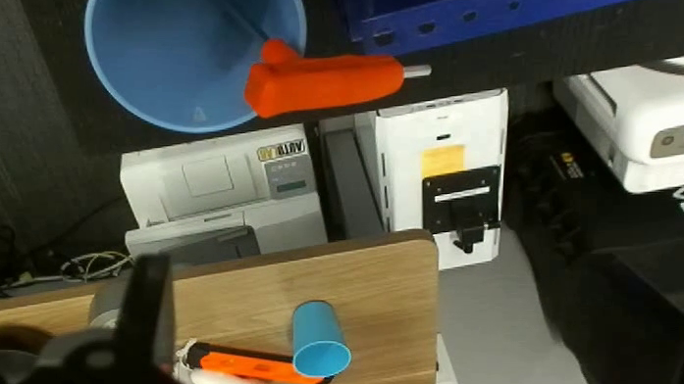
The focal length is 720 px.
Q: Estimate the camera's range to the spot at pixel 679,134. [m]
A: Around 1.260 meters.
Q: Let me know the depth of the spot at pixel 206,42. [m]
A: Around 0.352 meters.
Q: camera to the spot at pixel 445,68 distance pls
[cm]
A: Around 48.6 centimeters.
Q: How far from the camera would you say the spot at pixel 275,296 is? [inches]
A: Around 36.3 inches.
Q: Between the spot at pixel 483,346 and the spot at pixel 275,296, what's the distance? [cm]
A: Around 72.0 centimeters.
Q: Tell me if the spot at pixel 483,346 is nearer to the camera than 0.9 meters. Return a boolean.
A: False
